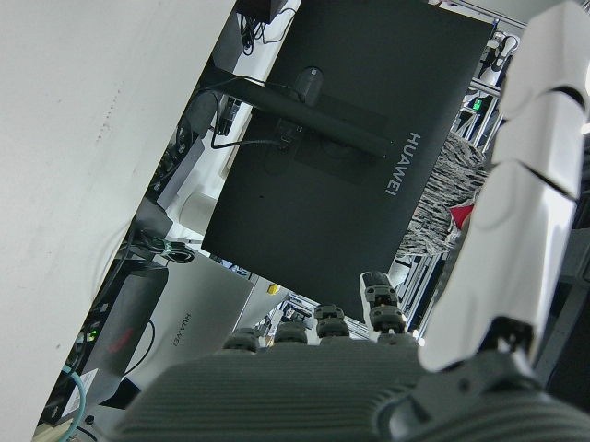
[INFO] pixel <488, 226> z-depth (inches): 3.3
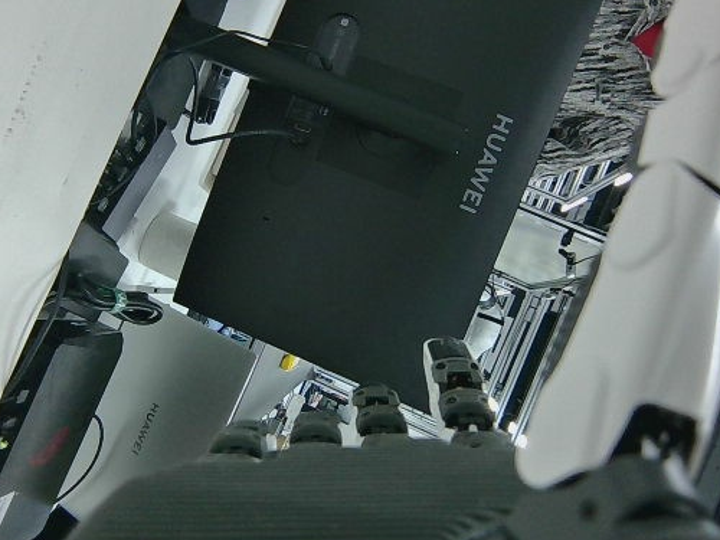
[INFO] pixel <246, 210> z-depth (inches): 28.6
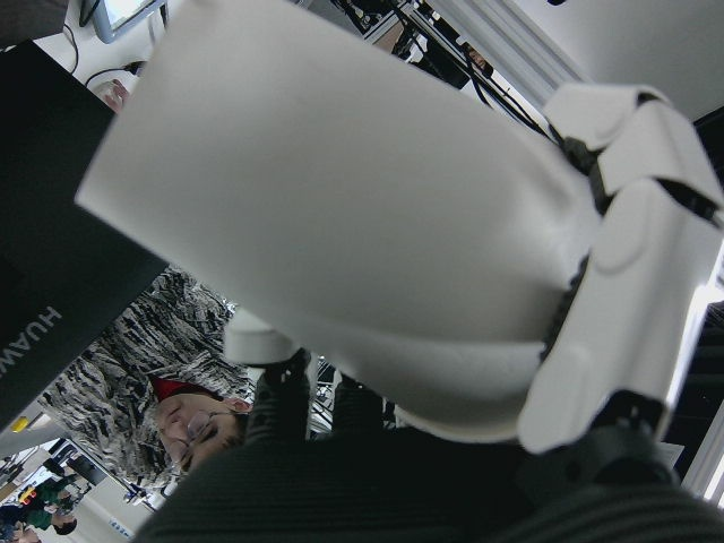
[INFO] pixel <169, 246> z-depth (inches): 4.4
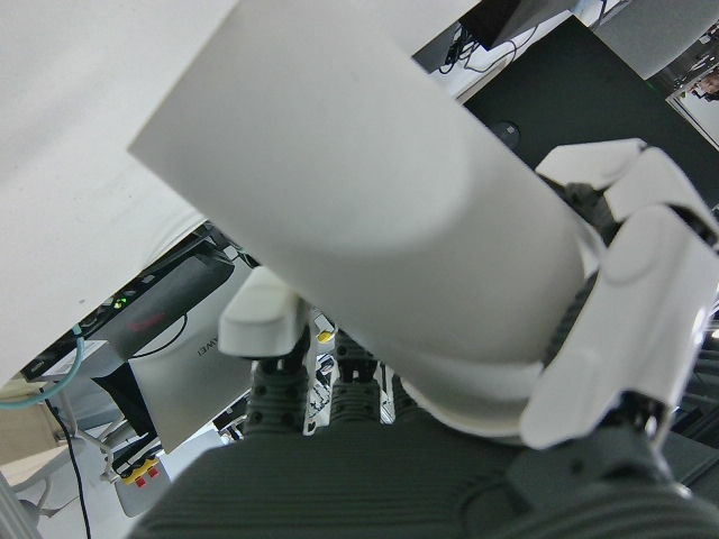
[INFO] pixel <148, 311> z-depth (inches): 27.6
